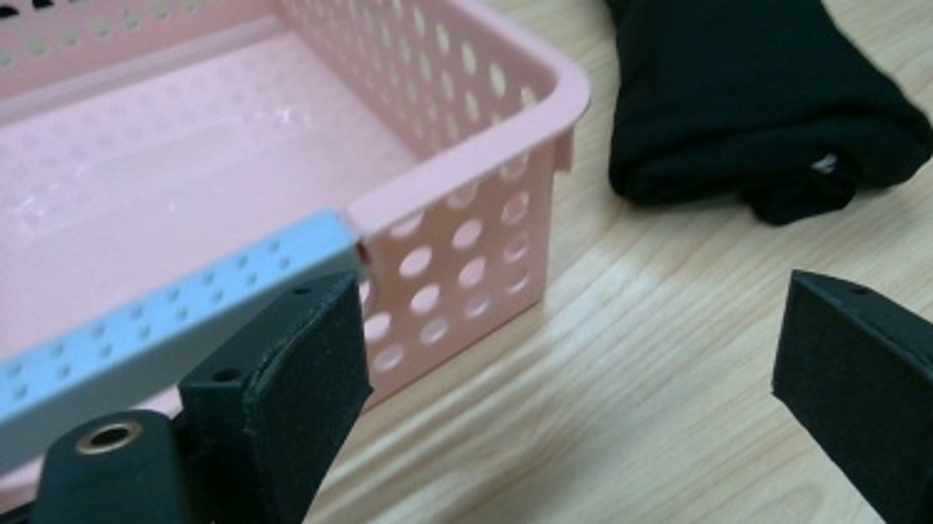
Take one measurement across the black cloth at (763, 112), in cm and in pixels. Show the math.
True size ≈ 10.1 cm
Edges: (617, 112), (919, 112)
Size in pixels = 919 − 617 = 302 px
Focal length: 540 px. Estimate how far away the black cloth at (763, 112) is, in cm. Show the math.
Depth = focal length × true size / size in pixels = 540 × 10.1 / 302 = 18.1 cm
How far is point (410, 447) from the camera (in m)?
0.160
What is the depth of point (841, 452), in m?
0.085
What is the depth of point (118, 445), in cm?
6.1
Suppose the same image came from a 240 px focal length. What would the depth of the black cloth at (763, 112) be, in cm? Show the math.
Depth = focal length × true size / size in pixels = 240 × 10.1 / 302 = 8.0 cm
